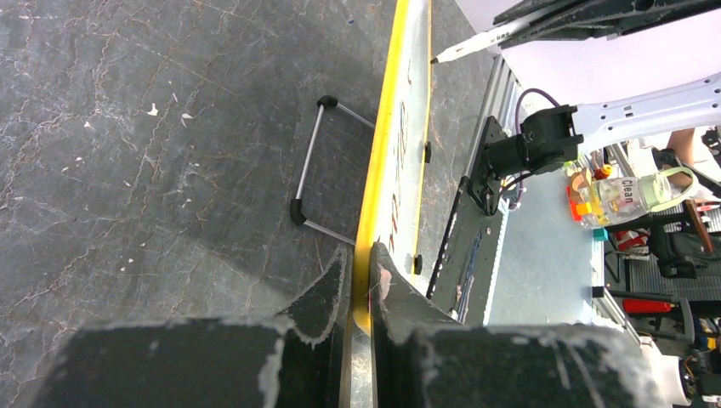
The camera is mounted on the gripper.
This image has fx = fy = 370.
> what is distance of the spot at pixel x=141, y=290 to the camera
25.6 centimeters
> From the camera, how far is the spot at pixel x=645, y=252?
258.7 centimeters
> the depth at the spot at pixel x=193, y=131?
30.6 centimeters
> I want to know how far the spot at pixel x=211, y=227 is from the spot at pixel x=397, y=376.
29.7 centimeters
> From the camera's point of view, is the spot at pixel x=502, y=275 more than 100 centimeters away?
no
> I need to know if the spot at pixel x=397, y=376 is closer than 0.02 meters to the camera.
no
